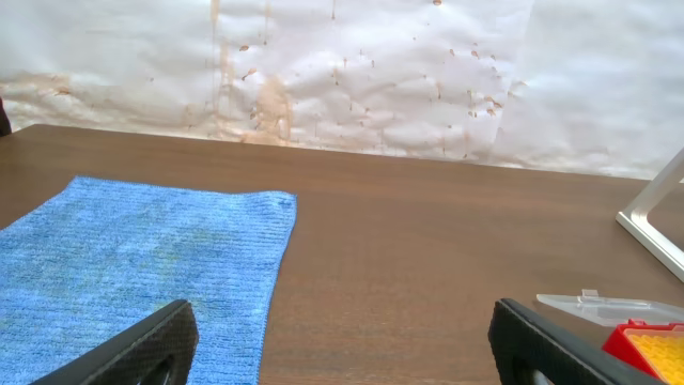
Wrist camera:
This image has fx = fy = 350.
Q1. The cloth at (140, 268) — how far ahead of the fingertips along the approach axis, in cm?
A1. 18 cm or so.

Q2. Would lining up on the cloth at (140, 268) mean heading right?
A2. No.

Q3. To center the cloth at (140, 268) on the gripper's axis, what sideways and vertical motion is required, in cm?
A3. The alignment correction needed for the cloth at (140, 268) in the gripper's own frame is 20 cm left and 14 cm down.

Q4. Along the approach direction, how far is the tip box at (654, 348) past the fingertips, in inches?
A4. Around 4 in forward.

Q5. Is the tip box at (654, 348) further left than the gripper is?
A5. No.

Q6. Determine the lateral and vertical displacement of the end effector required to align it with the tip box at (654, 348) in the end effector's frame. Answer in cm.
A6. The gripper should go 22 cm right and 13 cm down.

